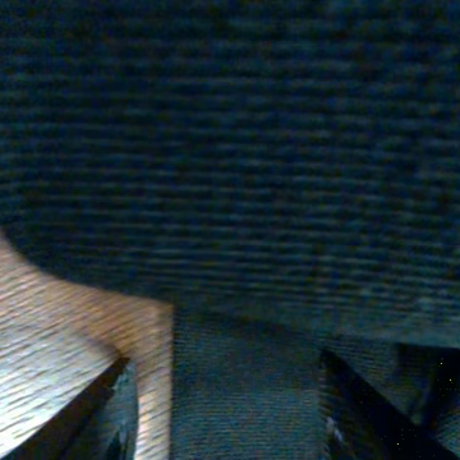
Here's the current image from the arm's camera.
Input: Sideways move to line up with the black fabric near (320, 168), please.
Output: 1.6 centimetres to the right
